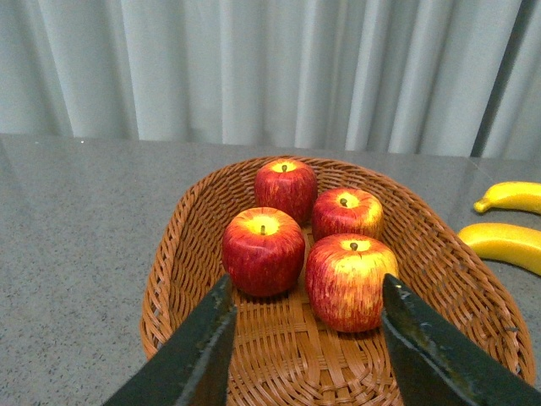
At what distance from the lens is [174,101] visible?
2.102 feet

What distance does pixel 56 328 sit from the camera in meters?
0.269

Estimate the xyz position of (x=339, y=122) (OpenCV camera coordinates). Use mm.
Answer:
(136, -169, 665)

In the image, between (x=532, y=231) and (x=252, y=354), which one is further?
(x=532, y=231)

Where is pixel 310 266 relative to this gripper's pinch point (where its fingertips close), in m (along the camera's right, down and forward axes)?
(0.021, 0.021, 0.146)

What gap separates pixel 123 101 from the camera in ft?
2.219

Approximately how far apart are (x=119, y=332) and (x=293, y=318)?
0.457ft

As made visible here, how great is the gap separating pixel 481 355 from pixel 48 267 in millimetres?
374

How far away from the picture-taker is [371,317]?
228 mm

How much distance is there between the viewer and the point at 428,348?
72mm

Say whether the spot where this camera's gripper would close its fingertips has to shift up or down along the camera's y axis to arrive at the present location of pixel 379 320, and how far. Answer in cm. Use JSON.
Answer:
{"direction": "down", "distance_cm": 5.7}

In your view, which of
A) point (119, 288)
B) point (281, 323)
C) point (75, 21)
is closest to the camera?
point (281, 323)

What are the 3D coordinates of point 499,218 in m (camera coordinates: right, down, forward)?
(0.304, 0.014, 0.444)

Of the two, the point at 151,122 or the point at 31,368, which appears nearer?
the point at 31,368

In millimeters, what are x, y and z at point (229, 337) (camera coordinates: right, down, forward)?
(-10, 33, 85)

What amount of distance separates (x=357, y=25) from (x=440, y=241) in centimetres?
44.7

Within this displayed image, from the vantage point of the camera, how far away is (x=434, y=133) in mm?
661

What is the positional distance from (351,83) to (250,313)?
49.8cm

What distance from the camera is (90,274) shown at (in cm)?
32.5

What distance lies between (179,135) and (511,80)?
0.614 metres

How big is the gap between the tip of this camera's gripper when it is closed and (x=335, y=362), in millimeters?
164

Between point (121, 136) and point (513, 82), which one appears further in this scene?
point (121, 136)

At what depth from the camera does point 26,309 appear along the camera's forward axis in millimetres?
285

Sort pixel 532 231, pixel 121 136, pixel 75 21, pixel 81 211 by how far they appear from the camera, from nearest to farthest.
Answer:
pixel 532 231, pixel 81 211, pixel 75 21, pixel 121 136

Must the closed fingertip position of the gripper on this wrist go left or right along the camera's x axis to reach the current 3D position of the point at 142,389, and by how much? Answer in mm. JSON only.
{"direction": "left", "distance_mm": 31}

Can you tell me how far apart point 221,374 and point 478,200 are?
1.539ft

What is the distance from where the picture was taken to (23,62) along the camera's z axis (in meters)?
0.624
